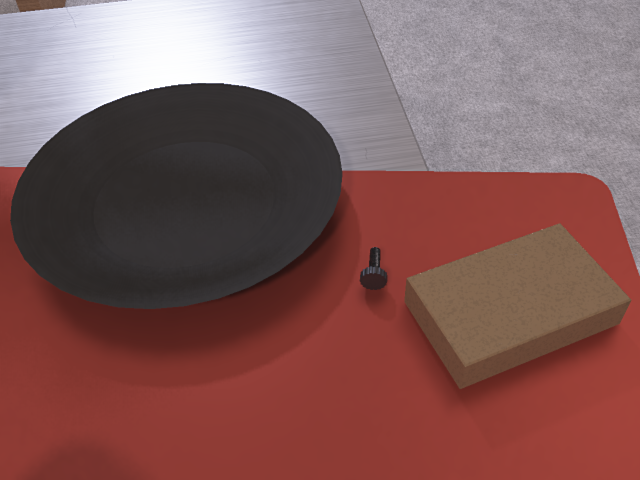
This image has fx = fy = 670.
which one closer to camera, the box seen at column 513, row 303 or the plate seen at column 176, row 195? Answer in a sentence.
Out of the box seen at column 513, row 303 and the plate seen at column 176, row 195, closest to the camera is the box.
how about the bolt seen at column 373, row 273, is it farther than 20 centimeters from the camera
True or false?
true
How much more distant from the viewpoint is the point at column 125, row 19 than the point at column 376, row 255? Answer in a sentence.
How much farther the point at column 125, row 19 is than the point at column 376, row 255 from the camera: 20.1 centimeters.
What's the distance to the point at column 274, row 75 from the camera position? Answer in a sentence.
From the lens, the point at column 274, row 75 is about 50.0 centimeters away.
